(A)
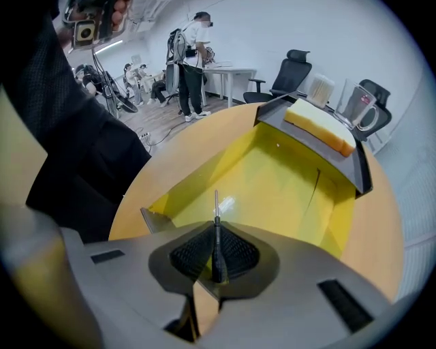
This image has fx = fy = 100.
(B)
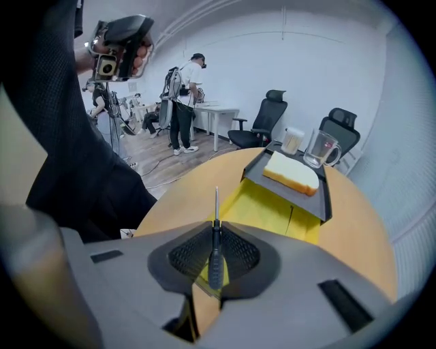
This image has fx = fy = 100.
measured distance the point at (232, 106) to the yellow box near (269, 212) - 2.063 metres
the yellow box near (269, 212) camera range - 0.221 metres
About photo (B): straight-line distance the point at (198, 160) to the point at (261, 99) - 1.446 metres
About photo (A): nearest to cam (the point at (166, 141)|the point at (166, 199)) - the point at (166, 199)
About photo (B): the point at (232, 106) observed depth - 1.769 metres
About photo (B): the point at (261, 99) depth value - 1.380 metres
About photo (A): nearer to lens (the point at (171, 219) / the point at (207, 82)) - the point at (171, 219)
